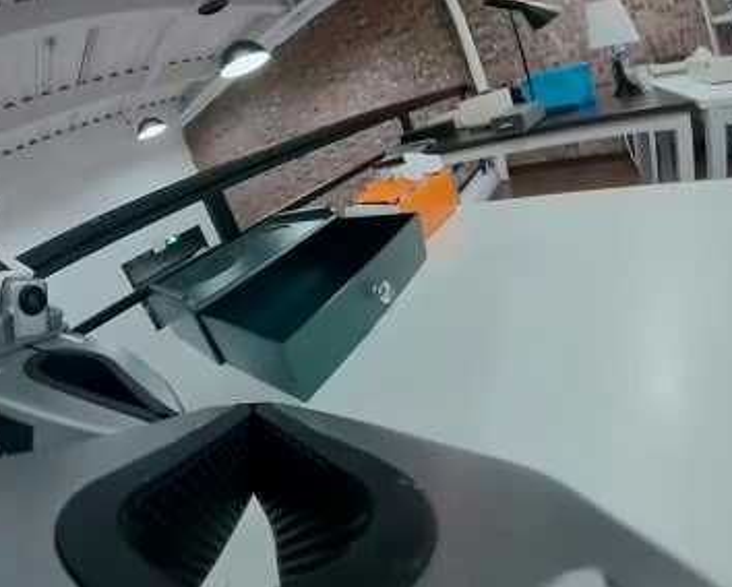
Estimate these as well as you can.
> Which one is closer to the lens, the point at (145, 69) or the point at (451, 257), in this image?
the point at (451, 257)
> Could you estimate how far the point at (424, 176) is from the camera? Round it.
41 cm
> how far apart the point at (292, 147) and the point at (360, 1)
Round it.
272 cm
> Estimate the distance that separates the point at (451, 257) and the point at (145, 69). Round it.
437 cm
